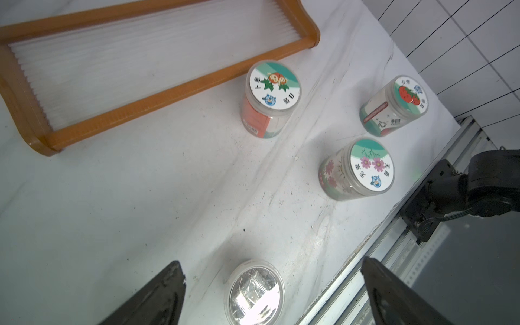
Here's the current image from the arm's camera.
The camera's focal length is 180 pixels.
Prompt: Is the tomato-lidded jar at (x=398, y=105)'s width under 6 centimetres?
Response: no

